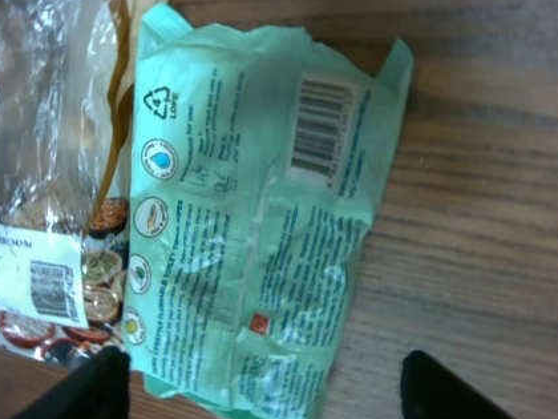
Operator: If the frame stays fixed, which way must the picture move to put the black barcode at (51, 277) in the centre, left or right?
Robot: right
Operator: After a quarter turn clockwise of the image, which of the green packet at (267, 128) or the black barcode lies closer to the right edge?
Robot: the green packet
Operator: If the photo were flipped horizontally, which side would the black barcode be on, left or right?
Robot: right
